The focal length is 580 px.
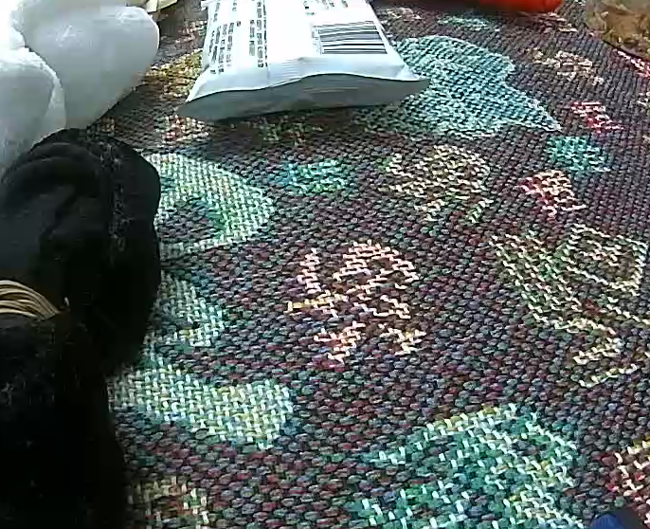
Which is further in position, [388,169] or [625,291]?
[388,169]

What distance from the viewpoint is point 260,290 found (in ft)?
0.514

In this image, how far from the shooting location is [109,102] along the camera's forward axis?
0.216 metres

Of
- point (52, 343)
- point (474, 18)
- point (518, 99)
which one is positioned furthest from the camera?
point (474, 18)

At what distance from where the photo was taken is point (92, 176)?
0.138 meters

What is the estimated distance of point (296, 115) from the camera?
0.722ft

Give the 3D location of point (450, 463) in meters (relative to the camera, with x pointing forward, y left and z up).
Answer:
(0.119, -0.027, -0.042)

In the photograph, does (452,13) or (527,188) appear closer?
(527,188)

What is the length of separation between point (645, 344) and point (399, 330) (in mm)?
67

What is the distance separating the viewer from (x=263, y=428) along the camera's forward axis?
0.414ft

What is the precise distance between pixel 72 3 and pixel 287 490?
7.14 inches

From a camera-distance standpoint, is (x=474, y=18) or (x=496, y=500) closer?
(x=496, y=500)

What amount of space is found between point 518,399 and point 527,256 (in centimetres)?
5.0

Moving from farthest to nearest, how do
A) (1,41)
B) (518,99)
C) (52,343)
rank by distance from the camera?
(518,99)
(1,41)
(52,343)

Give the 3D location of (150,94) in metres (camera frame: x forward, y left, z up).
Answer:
(0.241, 0.076, 0.076)

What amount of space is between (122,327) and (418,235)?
0.286 ft

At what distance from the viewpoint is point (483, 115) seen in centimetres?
21.7

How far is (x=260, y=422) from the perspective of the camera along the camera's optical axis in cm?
12.7

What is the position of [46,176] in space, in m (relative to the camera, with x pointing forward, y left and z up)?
(0.132, 0.068, 0.023)

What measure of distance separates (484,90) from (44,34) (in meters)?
0.172

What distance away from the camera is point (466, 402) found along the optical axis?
0.129 m

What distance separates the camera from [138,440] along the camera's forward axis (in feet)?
0.410

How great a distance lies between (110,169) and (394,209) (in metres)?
0.085
